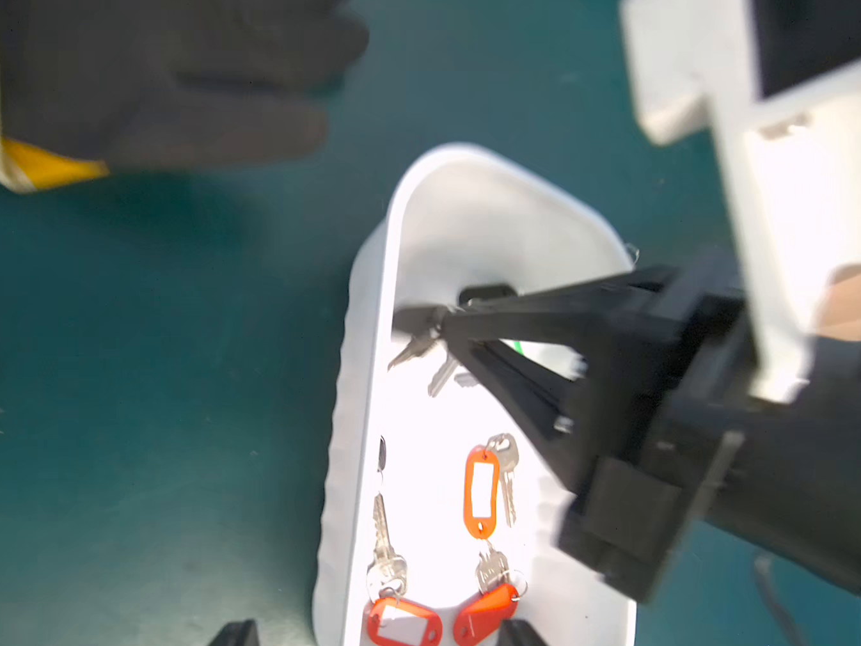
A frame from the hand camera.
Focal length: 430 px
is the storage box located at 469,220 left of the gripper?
nope
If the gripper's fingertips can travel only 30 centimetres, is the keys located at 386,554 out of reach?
nope
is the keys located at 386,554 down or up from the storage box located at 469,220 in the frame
down
